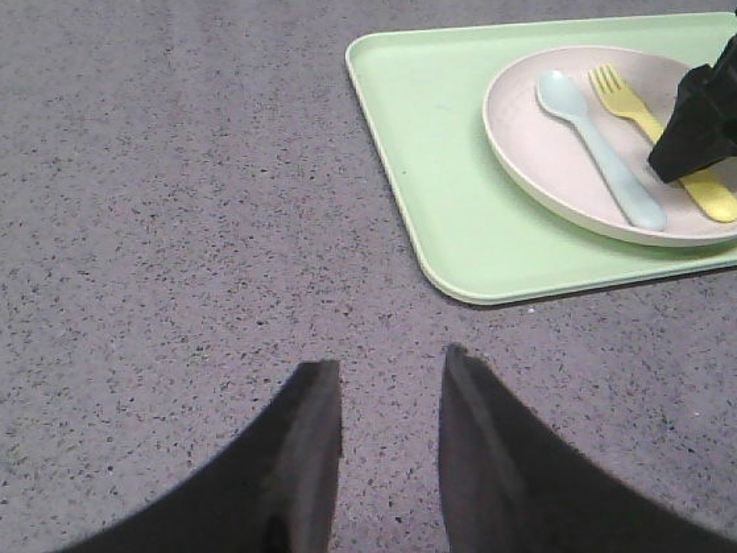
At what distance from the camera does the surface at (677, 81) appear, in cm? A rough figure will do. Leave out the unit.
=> 46
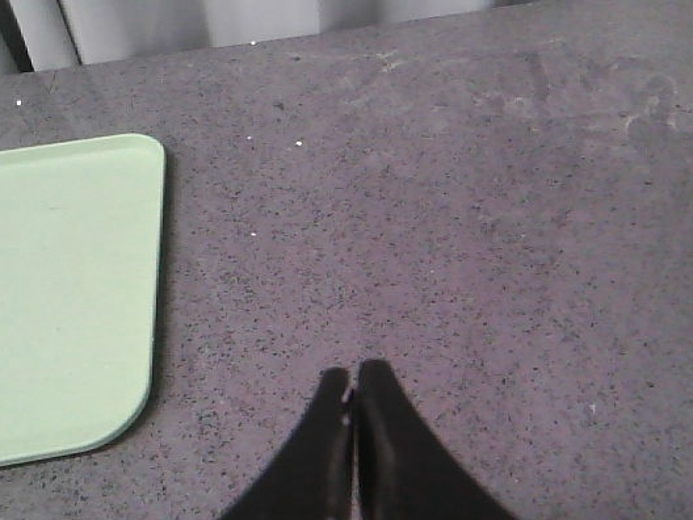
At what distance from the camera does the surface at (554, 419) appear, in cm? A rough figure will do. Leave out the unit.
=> 34
